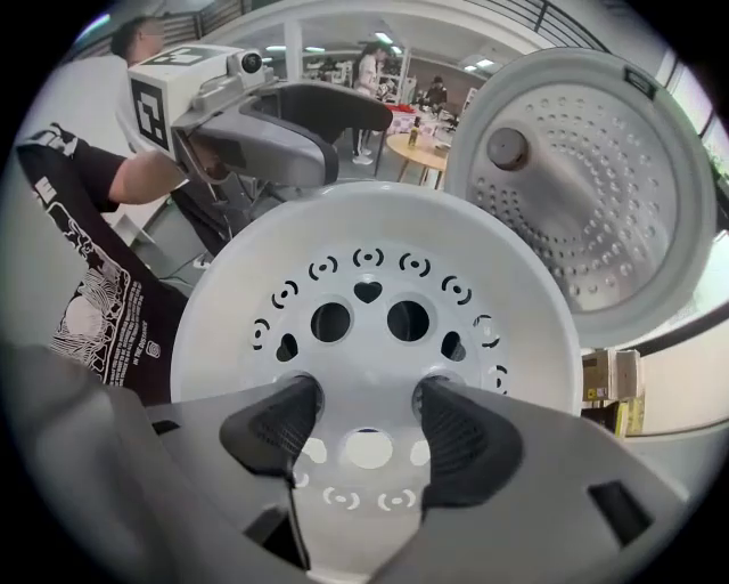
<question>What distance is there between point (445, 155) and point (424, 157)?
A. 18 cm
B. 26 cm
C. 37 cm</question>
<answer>A.</answer>
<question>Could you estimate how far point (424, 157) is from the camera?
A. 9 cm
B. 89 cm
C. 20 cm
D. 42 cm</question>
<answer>B.</answer>
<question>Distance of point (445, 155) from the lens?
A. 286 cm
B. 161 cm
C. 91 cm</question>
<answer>C.</answer>
